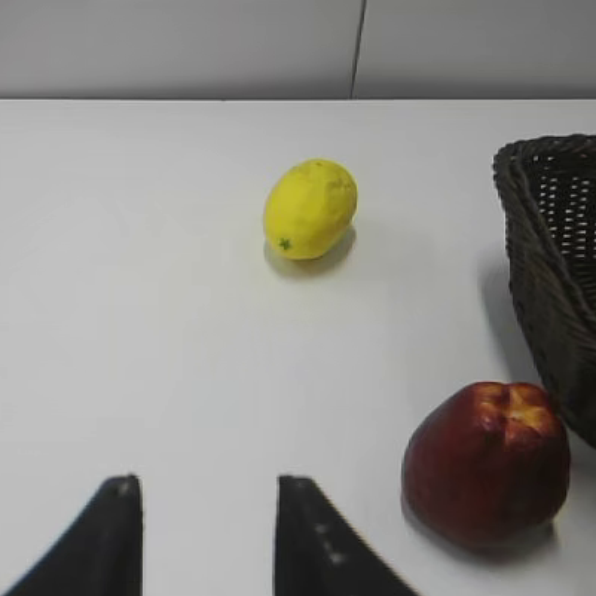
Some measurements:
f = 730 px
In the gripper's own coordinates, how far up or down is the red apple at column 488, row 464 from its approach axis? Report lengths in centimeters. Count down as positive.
9.1
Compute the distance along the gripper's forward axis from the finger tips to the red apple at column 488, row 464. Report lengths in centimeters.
17.7
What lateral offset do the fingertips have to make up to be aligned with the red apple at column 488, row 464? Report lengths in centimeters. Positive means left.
-12.4
